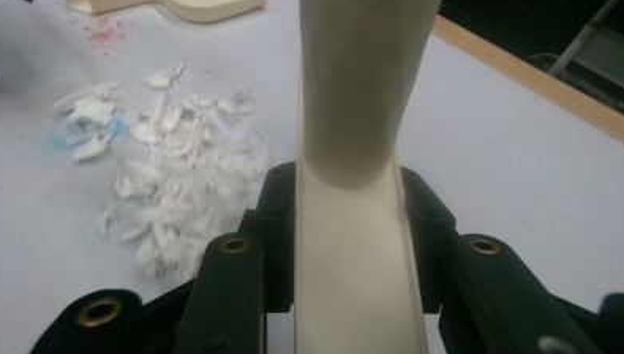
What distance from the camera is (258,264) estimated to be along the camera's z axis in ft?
0.22

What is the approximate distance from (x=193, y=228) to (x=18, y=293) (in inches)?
3.77

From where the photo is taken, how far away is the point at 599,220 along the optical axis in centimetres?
27.6

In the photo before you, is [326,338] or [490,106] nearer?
[326,338]

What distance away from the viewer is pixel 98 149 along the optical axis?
251 millimetres

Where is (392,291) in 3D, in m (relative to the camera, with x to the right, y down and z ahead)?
(0.017, 0.025, 0.073)

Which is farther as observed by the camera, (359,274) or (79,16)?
(79,16)

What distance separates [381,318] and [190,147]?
22.6 cm

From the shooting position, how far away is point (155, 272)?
201 mm

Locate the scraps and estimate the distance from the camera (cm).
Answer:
[193, 168], 25.0 cm

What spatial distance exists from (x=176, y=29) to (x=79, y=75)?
0.11m

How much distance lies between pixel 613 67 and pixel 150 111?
1688mm

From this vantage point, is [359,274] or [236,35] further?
[236,35]

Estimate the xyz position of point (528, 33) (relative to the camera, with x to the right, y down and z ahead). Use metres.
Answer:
(0.956, -0.632, 1.512)

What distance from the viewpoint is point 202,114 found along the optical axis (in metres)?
0.28

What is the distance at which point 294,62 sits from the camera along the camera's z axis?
1.162 feet

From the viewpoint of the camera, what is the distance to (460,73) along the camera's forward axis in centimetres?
38.5

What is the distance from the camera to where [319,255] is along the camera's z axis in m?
0.08
